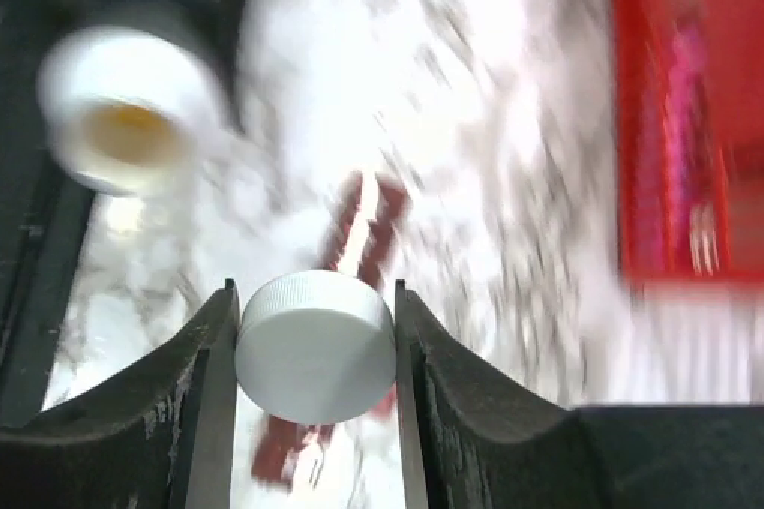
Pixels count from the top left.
Q: need to line the fingers up with the marble at [428, 30], which way, left or right?
[A] right
[B] left
A: [A] right
Q: Where along the depth axis is the marble at [428, 30], counting from the camera?
[A] 0.25 metres
[B] 0.43 metres
[C] 0.74 metres
[D] 1.27 metres
A: [B] 0.43 metres
